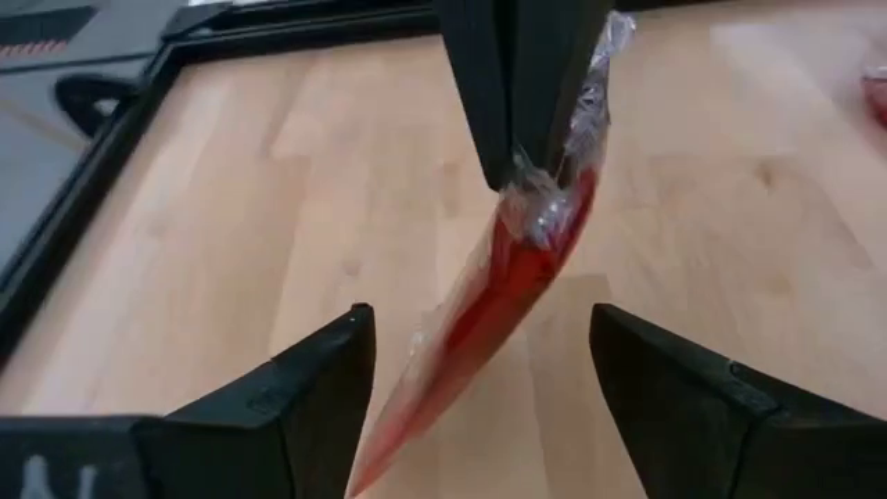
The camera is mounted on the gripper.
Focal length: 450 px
* **gripper-frame in-plane end effector move to the red popcorn bag near (516, 264):** Right by 0.1 inches, up by 1.1 inches
* **the red popcorn bag near (516, 264) depth estimate:** 3.1 inches
